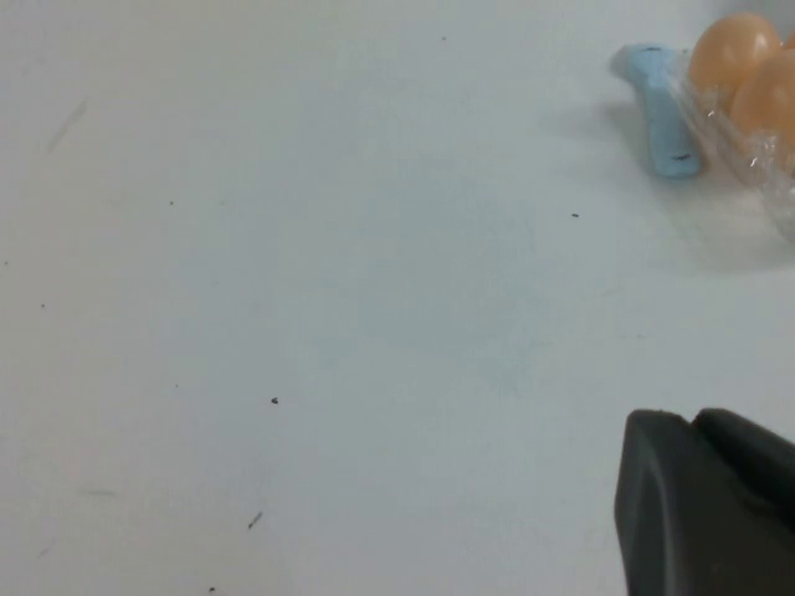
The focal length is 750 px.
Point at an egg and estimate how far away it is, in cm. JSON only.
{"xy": [738, 42], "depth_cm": 37.6}
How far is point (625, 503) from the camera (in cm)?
11.4
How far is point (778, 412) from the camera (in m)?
0.276
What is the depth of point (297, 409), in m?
0.301
